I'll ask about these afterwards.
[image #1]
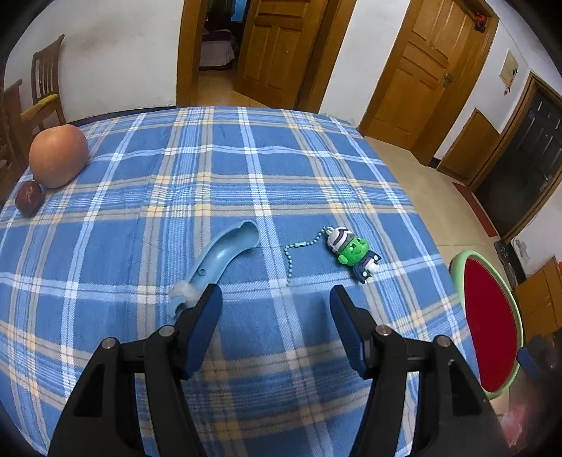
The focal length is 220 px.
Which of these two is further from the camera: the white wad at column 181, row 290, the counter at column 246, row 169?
counter
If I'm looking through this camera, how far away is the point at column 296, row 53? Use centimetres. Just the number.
119.7
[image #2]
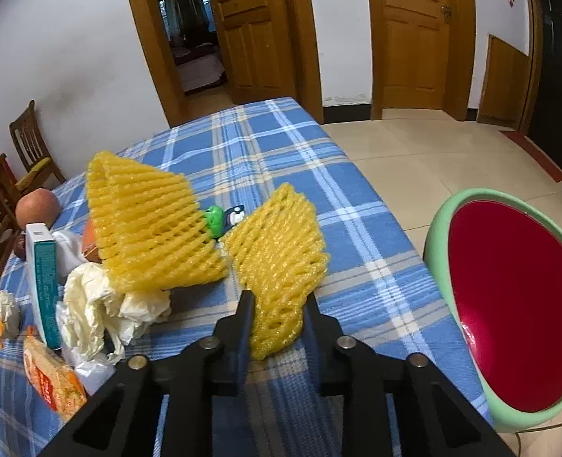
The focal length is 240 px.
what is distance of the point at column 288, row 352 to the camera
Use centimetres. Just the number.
11.1
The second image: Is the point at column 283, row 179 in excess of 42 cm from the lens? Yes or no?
No
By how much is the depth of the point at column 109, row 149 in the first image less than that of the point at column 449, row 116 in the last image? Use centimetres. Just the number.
138.5
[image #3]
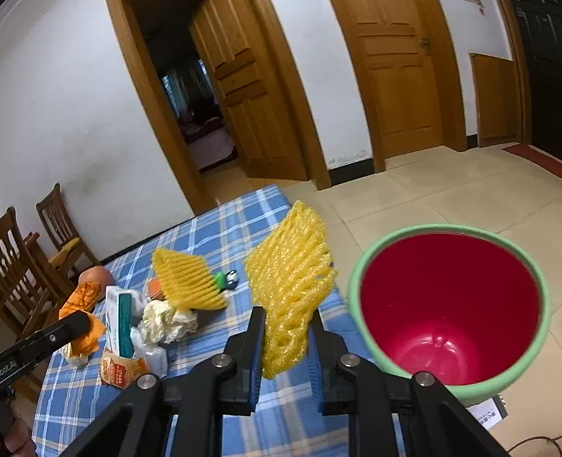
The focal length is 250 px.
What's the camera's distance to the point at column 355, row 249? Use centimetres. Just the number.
113.7
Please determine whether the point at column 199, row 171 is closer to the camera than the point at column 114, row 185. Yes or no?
No
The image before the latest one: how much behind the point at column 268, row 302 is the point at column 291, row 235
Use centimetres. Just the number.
2.1
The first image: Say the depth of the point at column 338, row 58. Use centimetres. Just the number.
100.3
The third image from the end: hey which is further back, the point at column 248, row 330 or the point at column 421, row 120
point at column 421, row 120
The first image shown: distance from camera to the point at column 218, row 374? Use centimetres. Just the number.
9.6
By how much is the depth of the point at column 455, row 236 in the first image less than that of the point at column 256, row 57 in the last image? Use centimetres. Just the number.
28.6
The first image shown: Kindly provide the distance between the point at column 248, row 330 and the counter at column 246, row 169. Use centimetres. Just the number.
14.3
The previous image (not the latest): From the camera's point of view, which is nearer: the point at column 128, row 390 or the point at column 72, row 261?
point at column 128, row 390
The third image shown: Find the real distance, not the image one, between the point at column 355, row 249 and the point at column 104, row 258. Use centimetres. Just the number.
197.8
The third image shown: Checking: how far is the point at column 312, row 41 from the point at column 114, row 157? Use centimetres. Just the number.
150.0
